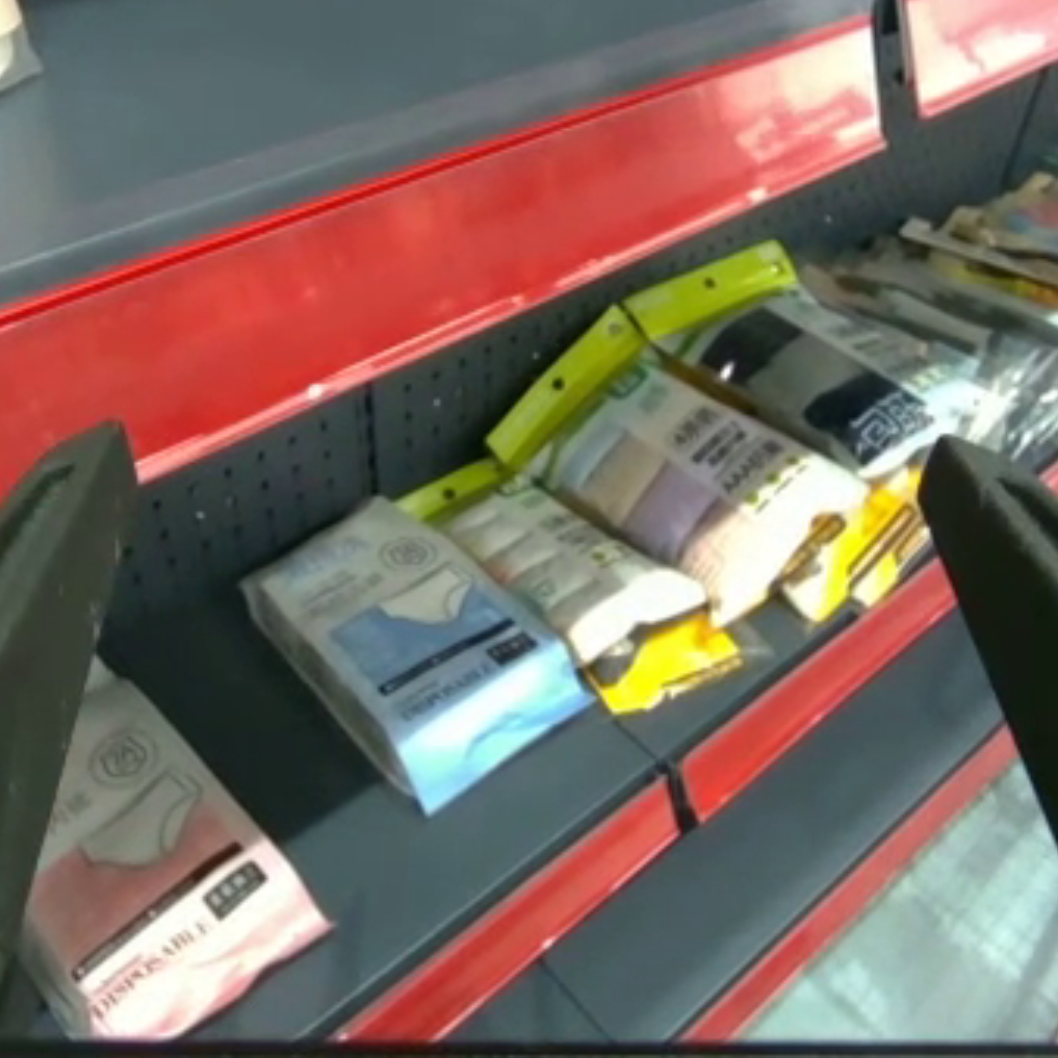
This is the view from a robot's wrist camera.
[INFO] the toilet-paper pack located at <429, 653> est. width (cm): 12.9
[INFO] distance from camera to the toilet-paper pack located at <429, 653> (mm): 605
